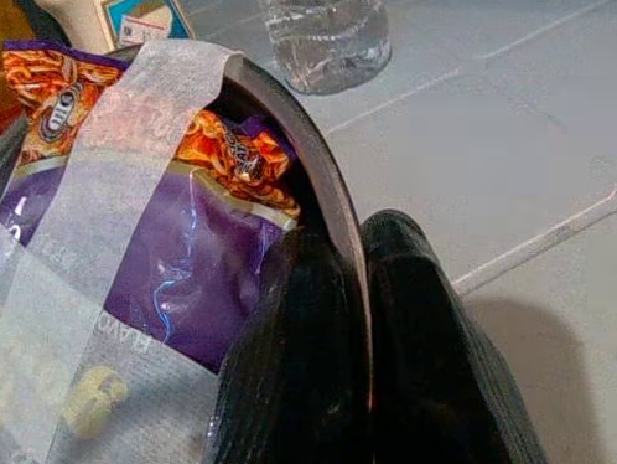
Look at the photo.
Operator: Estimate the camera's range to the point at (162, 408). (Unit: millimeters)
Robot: The estimated depth of the point at (162, 408) from the camera is 98 mm.
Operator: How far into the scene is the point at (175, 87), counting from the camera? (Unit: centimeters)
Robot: In this image, the depth of the point at (175, 87) is roughly 11.4 cm.
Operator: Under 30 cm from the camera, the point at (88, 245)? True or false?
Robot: true
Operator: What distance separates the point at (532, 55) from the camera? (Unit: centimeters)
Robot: The point at (532, 55) lies at roughly 22.5 cm from the camera.
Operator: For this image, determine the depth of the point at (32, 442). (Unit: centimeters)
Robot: Measured from the camera, the point at (32, 442) is 10.6 cm away.
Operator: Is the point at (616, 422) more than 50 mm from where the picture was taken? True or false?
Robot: true
